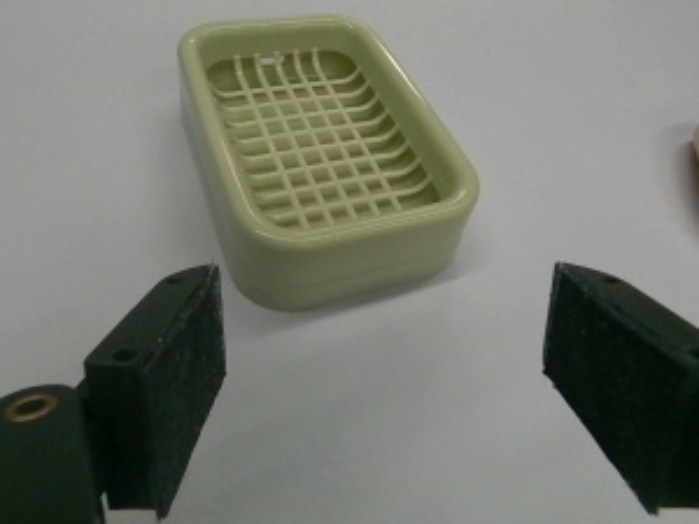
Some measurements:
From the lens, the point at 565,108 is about 10.3 in away.
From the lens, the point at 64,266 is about 6.6 in away.
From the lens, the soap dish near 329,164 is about 7.5 in away.
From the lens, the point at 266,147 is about 7.7 in away.
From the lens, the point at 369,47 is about 8.5 in away.
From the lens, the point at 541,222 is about 8.3 in away.
